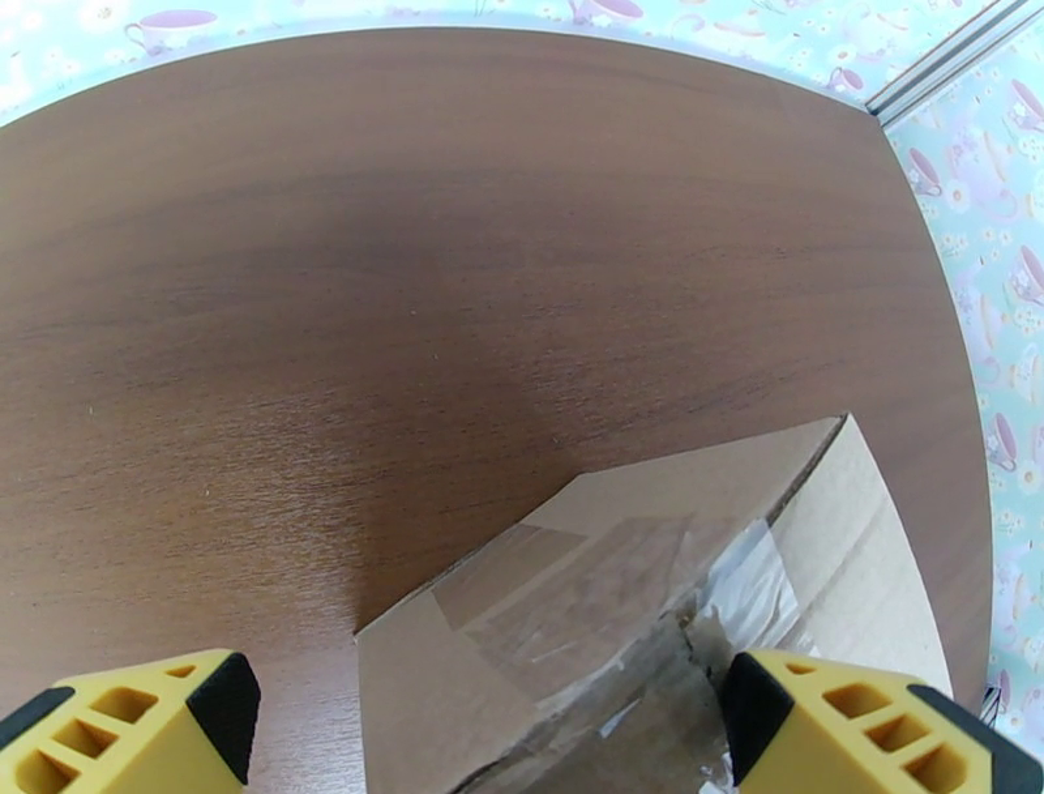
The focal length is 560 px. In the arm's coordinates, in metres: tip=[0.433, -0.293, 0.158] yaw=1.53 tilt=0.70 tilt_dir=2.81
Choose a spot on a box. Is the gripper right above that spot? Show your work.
Box: pixel (556, 662)
Going straight down, the gripper lands at: (508, 680)
Error right in the picture ~ 0.010 m
Error up in the picture ~ 0.002 m
Picture right, in the arm's axes = (cos(yaw), sin(yaw)) = (cos(1.53), sin(1.53)) = (0.041, 0.999)
Picture up, in the arm's axes = (-sin(yaw), cos(yaw)) = (-0.999, 0.041)
Move = error right * picture right + error up * picture up = 0.010 * (0.041, 0.999) + 0.002 * (-0.999, 0.041) = (-0.002, 0.010) m
Target = tip + move = (0.433, -0.293) + (-0.002, 0.010) = (0.431, -0.283) m
Distance to move = sqrt((-0.002)**2 + 0.010**2) = 0.010 m
Lined up (within 0.02 m)? 0.010 < 0.02, so yes
